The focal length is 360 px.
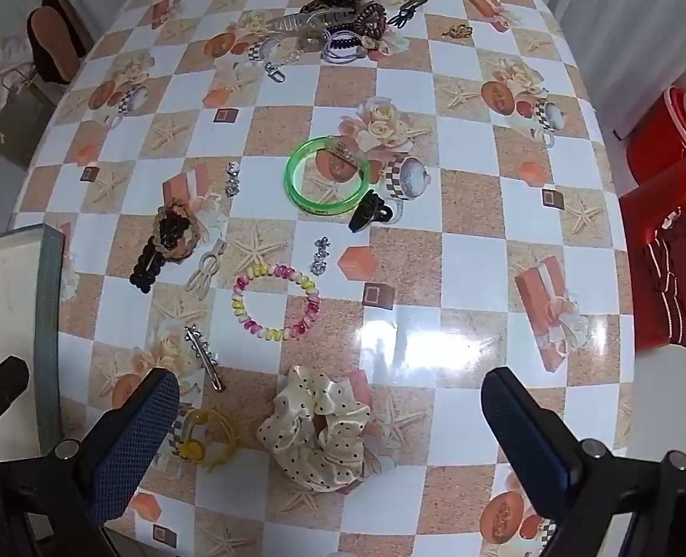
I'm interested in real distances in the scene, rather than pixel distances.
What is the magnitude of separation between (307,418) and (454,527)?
165mm

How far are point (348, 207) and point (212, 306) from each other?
0.147 meters

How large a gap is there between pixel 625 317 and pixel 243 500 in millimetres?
389

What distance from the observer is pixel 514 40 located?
37.0 centimetres

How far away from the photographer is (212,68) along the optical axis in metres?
0.364

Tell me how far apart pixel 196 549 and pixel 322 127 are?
1.392ft

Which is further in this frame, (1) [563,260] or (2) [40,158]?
(2) [40,158]

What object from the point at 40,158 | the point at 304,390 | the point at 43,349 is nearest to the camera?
the point at 304,390

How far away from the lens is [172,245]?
0.996 ft

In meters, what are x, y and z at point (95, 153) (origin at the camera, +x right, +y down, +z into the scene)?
(-0.293, -0.147, 0.337)

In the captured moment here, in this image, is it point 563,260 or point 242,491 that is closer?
point 242,491

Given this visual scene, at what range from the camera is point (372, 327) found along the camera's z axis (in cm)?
29.0

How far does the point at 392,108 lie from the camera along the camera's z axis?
342 mm

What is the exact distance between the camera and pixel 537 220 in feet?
1.013

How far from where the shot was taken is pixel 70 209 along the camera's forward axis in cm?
32.0

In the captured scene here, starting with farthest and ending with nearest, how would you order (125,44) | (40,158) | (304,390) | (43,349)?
(125,44) → (40,158) → (43,349) → (304,390)

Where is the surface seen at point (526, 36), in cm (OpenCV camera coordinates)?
(25.9, -33.3, 37.0)

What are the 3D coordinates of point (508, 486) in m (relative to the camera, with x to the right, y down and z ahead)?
(0.145, 0.181, 0.252)

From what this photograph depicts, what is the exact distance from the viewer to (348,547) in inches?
9.54

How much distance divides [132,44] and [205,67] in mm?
171

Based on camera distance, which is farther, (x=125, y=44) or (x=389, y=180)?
(x=125, y=44)

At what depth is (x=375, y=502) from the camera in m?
0.254

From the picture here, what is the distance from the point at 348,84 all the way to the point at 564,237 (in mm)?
275
